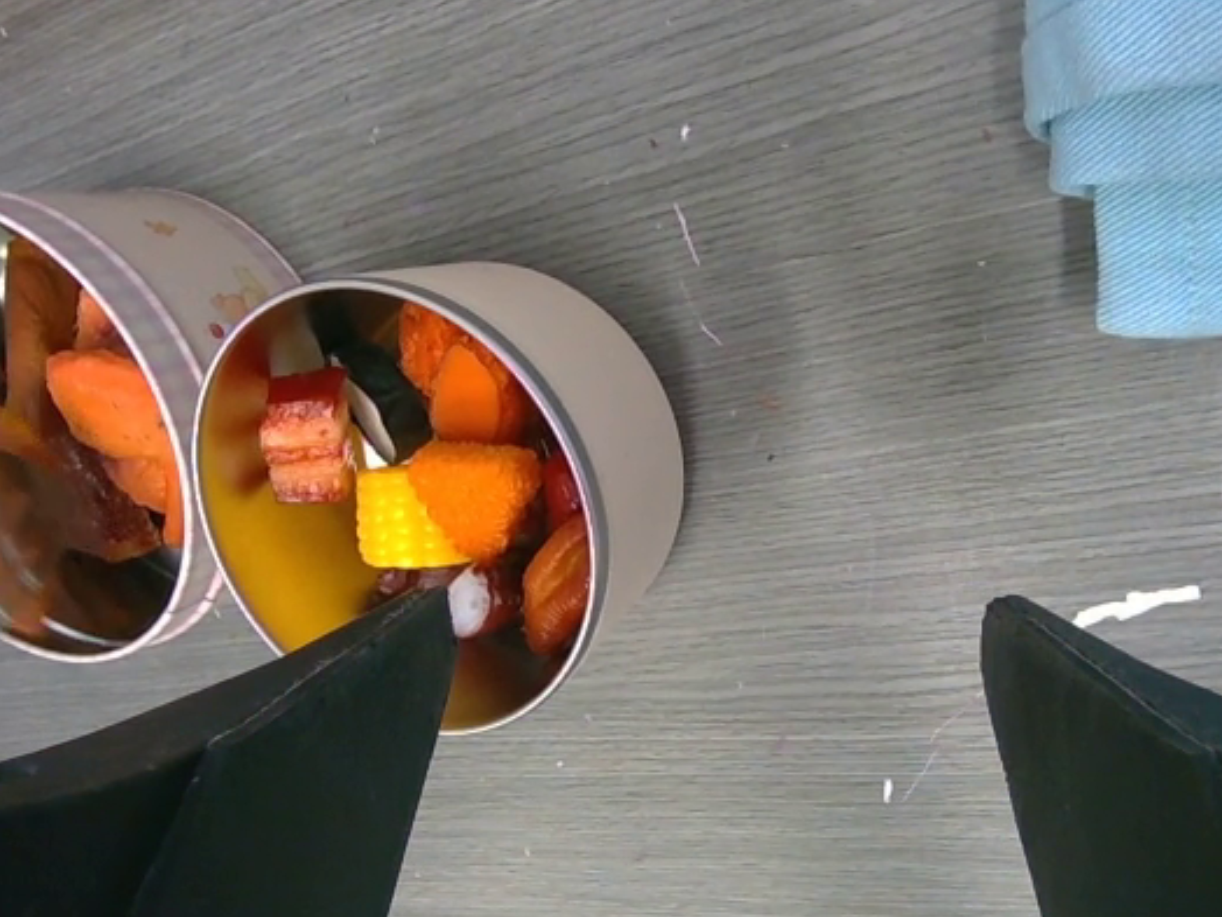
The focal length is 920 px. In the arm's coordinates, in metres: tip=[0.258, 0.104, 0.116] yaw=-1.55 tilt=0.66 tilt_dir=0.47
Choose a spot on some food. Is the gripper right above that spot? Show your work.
Food: at (556, 584)
Spot straight below the gripper: (842, 462)
Offset right in the image: about -0.063 m
Offset up in the image: about -0.026 m
Image right, in the arm's axes = (cos(yaw), sin(yaw)) = (cos(-1.55), sin(-1.55)) = (0.021, -1.000)
Image up, in the arm's axes = (-sin(yaw), cos(yaw)) = (1.000, 0.021)
Move = offset right * image right + offset up * image up = -0.063 * (0.021, -1.000) + (-0.026) * (1.000, 0.021) = (-0.027, 0.062) m
New position = tip + move = (0.258, 0.104) + (-0.027, 0.062) = (0.231, 0.166) m
Length of the move = sqrt((-0.027)^2 + 0.062^2) = 0.068 m
Lined up (within 0.02 m)? 0.068 >= 0.02, so no
